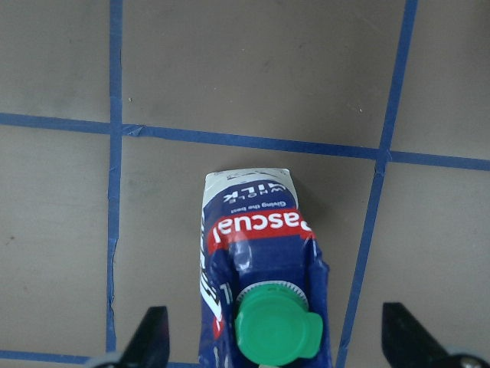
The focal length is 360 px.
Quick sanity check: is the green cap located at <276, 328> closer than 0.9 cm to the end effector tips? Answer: no
